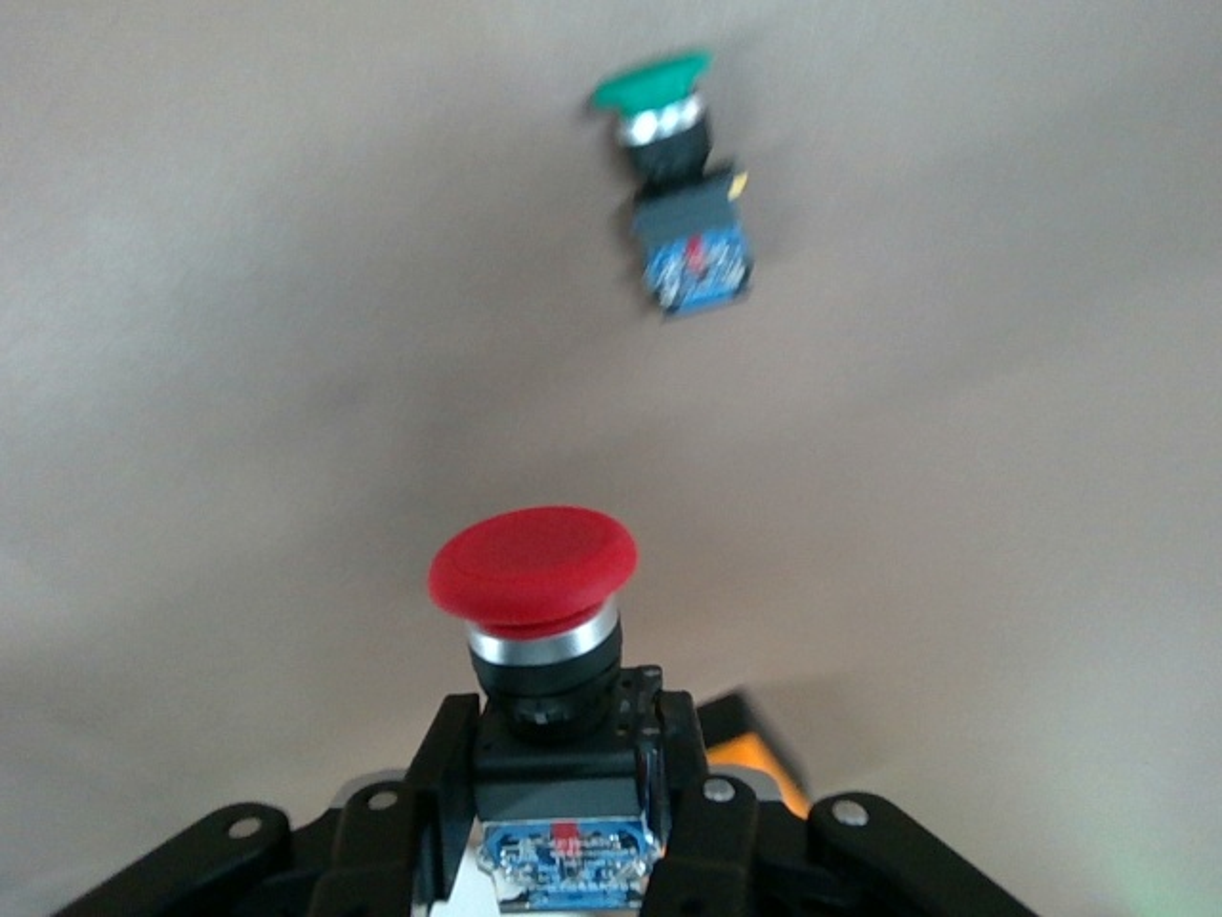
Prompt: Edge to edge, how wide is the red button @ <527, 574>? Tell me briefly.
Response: The physical width of the red button @ <527, 574> comes out to 3.9 cm.

